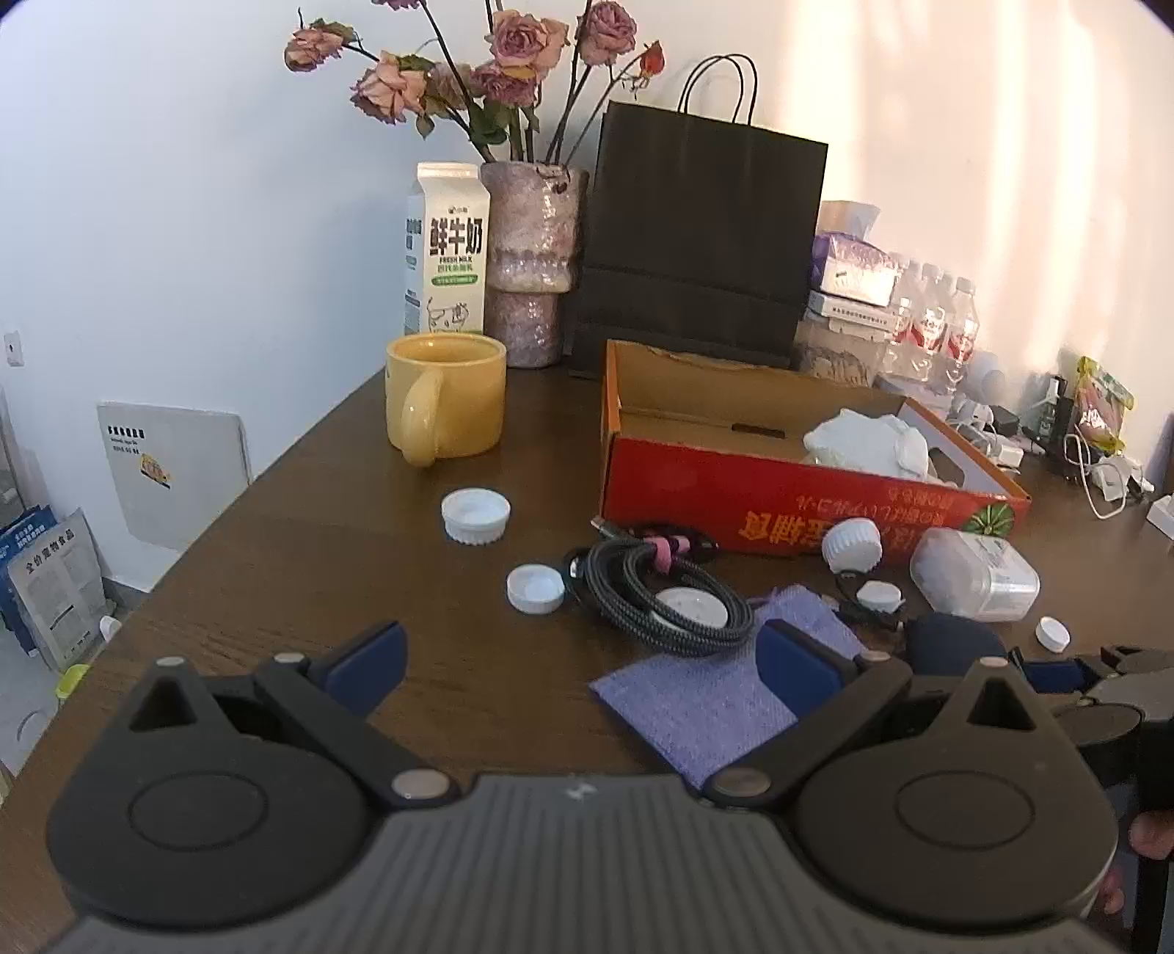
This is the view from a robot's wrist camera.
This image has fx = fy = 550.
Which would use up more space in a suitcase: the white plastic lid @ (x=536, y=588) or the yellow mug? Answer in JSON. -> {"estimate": "the yellow mug"}
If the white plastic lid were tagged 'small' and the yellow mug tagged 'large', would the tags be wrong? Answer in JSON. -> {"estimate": "no"}
